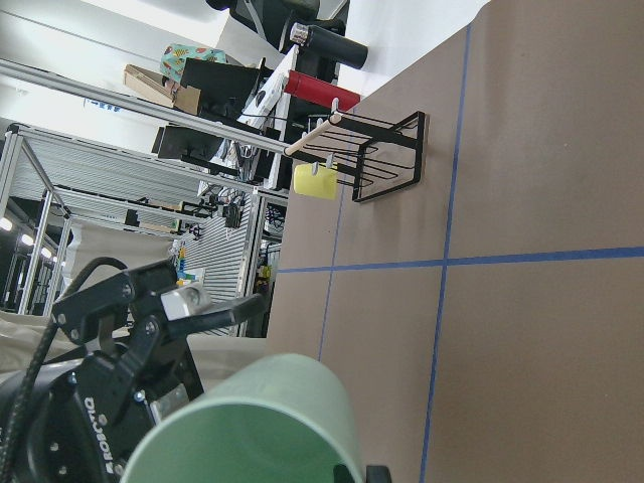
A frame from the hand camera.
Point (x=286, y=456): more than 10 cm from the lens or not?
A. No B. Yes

B

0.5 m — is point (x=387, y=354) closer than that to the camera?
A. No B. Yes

A

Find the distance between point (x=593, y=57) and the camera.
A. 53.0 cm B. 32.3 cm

A

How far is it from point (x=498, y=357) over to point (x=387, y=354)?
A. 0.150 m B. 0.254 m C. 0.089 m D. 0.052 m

B

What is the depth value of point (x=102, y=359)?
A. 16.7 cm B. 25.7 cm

B

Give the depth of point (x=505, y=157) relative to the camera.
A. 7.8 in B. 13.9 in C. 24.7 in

C

